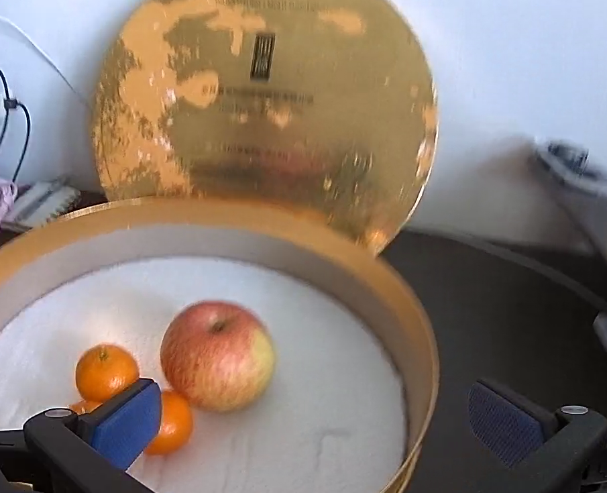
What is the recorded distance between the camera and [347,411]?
1.144 feet

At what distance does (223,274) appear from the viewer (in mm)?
476

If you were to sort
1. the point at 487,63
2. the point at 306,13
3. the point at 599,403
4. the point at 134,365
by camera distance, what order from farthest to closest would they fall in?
the point at 487,63
the point at 306,13
the point at 599,403
the point at 134,365

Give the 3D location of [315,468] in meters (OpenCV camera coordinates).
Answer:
(0.007, 0.145, 0.304)

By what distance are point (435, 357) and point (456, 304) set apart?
21.1cm

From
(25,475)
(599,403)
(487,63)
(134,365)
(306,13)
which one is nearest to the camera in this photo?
(25,475)

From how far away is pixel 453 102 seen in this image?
549 mm

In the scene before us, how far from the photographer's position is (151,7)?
0.465m

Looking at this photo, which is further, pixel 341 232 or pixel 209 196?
pixel 209 196

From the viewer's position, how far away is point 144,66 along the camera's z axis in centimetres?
47.6

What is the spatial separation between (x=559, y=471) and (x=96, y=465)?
0.074 m

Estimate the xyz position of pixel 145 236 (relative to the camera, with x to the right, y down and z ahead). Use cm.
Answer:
(-15.4, -1.0, 47.0)

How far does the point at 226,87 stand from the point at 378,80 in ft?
0.490

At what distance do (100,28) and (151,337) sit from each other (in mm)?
387

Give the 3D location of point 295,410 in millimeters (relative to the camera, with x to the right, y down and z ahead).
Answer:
(-6, 118, 347)

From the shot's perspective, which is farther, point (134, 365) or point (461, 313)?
point (461, 313)

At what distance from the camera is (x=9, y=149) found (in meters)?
0.617

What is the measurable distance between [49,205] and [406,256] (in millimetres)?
447

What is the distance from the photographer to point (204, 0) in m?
0.459

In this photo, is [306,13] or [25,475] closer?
[25,475]

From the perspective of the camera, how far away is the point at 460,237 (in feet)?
2.044

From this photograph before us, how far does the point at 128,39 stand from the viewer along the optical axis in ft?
1.550

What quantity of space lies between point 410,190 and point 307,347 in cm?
18.5
